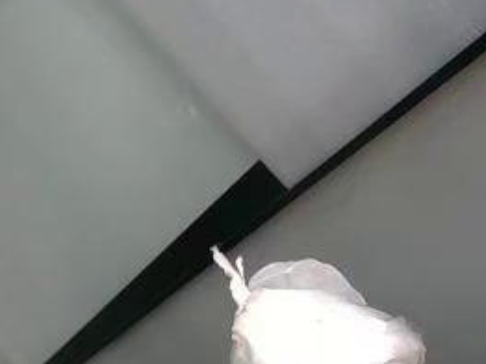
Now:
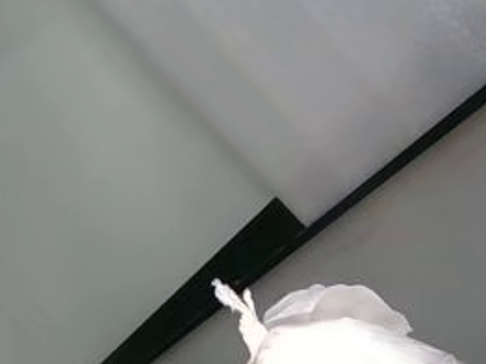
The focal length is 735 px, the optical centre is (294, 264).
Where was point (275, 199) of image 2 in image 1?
[258, 162]
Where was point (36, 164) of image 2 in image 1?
[20, 127]
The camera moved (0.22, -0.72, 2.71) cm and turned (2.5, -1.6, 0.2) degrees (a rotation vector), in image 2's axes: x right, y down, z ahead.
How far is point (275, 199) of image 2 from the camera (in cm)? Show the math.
Same point in image 1: (258, 162)
Lens distortion: small
With the camera's turn undone = (258, 162) rotated by (-2.5, 1.6, -0.2) degrees = (278, 195)
Disparity in y = 195 − 199 = -4 px, too small to triangulate
Depth by eye ≈ 77.7 cm
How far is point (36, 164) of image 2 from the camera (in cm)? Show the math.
Same point in image 1: (20, 127)
Lens distortion: small
With the camera's turn undone = (20, 127) rotated by (-2.5, 1.6, -0.2) degrees = (45, 162)
Disparity in x = 45 − 36 = 9 px, too small to triangulate
Depth by eye ≈ 104.1 cm
